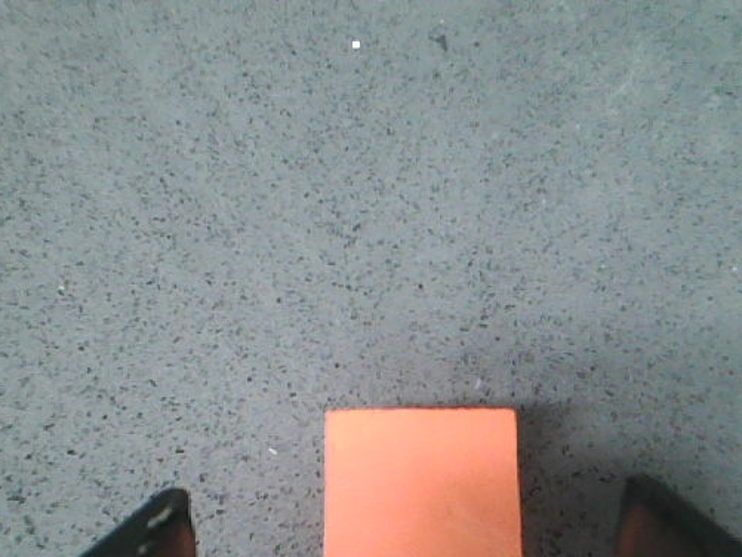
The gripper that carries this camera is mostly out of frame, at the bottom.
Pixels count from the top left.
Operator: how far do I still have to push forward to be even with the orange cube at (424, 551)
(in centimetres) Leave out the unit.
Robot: 7.9
